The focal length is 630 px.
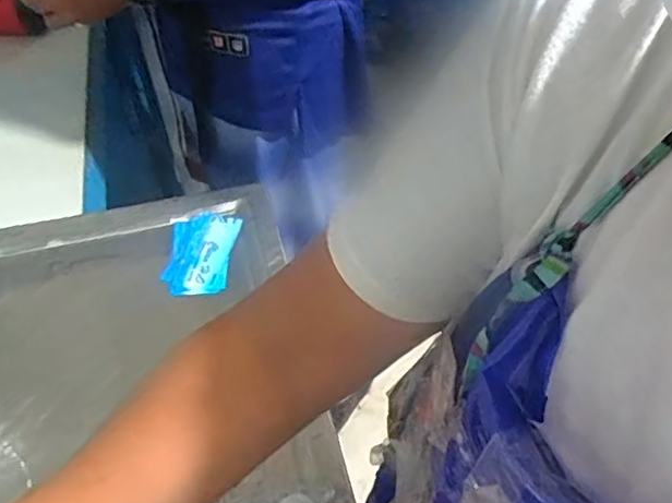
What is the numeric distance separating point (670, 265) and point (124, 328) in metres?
0.520

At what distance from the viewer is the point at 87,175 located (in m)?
0.868

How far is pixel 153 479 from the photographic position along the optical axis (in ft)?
1.107

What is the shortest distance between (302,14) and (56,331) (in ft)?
1.490

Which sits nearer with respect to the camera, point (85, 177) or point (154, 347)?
point (154, 347)

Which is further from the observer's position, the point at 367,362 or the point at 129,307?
the point at 129,307

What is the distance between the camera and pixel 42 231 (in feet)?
2.231

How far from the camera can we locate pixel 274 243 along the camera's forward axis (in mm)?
658

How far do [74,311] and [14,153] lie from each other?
0.317m

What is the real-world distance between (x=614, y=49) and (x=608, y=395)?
0.382ft

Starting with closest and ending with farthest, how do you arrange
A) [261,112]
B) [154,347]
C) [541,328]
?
1. [541,328]
2. [154,347]
3. [261,112]

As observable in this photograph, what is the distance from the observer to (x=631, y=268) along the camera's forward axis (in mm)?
195

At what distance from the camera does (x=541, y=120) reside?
0.729ft

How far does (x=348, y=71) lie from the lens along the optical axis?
0.866 m

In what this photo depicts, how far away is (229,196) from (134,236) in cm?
10.9

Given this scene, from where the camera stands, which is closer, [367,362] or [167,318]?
[367,362]

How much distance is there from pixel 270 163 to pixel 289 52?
15.9 cm

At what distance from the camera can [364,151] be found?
957 millimetres

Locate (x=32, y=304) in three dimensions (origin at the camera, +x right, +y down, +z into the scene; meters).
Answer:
(-0.285, 0.051, 0.615)

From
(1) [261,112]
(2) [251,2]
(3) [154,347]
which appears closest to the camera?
(3) [154,347]

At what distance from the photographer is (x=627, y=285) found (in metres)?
0.194

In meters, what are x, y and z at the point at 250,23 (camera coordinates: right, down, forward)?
(-0.100, -0.271, 0.767)

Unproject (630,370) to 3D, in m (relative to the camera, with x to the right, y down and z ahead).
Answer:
(0.094, 0.038, 0.192)
